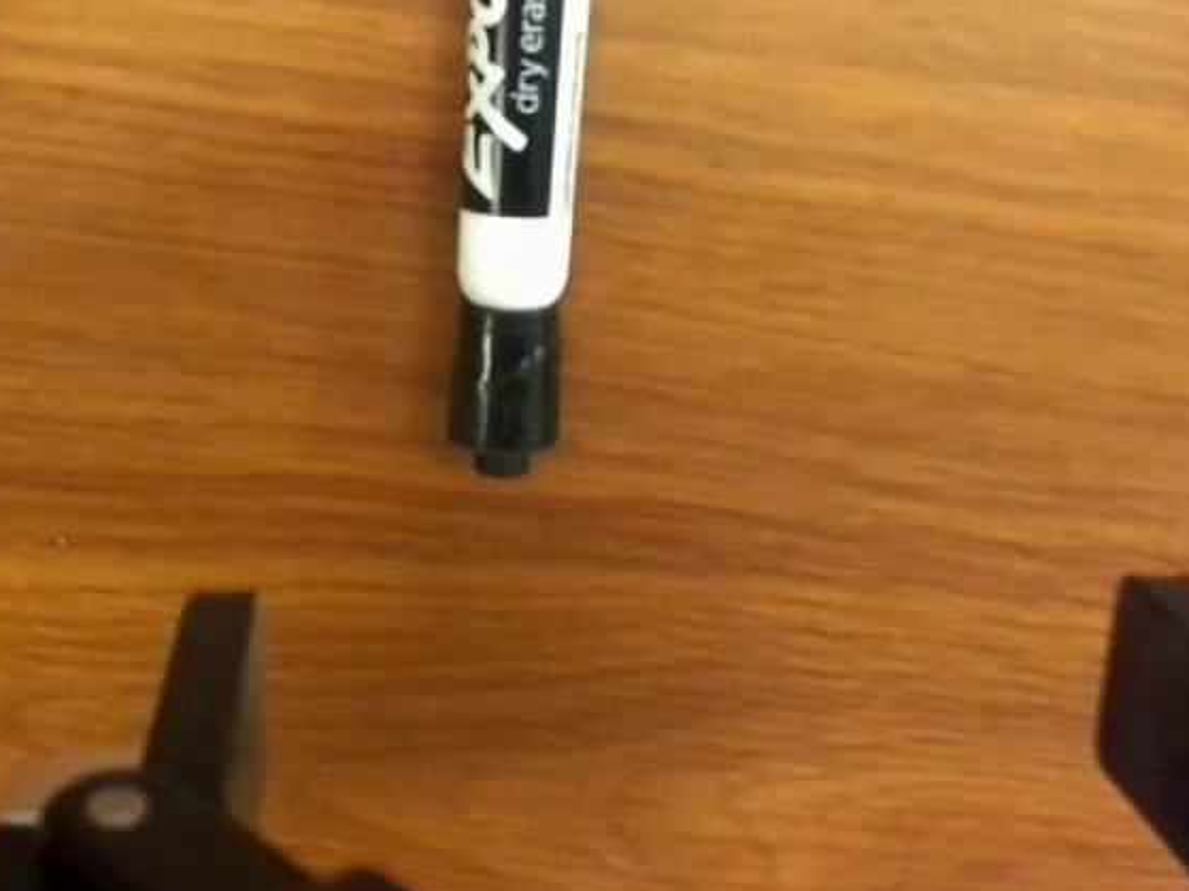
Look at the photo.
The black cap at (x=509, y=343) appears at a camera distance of 24.6 centimeters.
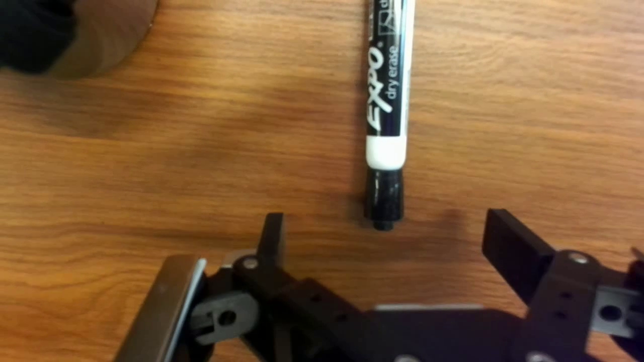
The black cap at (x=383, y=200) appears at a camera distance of 16.9 centimeters.
